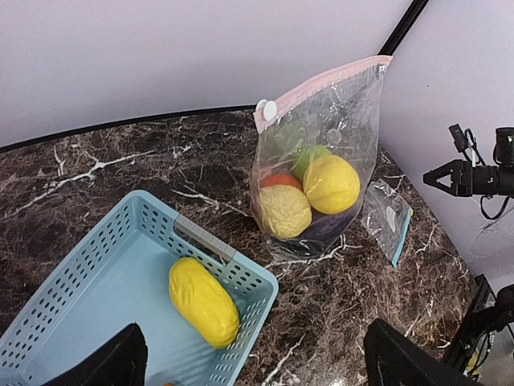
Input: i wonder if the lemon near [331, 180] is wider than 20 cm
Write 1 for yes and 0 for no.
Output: 0
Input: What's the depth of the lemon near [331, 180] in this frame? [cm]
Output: approx. 33.5 cm
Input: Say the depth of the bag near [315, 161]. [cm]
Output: approx. 34.4 cm
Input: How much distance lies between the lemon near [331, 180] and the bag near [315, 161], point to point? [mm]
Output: approx. 32 mm
